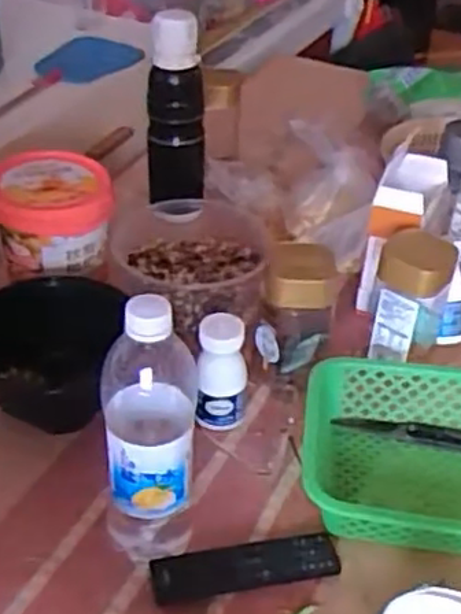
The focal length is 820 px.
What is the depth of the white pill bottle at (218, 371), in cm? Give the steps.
Opposite edges: (223, 313), (220, 430)
Physical span across the line of sight ≈ 10.8 cm
Span in pixels = √((223 - 220)² + (430 - 313)²) = 117 px
Distance = focal length × physical span / span in pixels = 820 × 10.8 / 117 = 75.7 cm
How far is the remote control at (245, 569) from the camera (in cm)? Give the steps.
Opposite edges: (151, 584), (335, 550)
Physical span across the line of sight ≈ 14.6 cm
Span in pixels = √((335 - 151)² + (584 - 550)²) = 187 px
Distance = focal length × physical span / span in pixels = 820 × 14.6 / 187 = 64.0 cm
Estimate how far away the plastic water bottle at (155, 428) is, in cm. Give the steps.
Opposite edges: (148, 294), (148, 560)
Physical span across the line of sight ≈ 19.5 cm
Span in pixels = 560 - 294 = 266 px
Distance = focal length × physical span / span in pixels = 820 × 19.5 / 266 = 60.1 cm
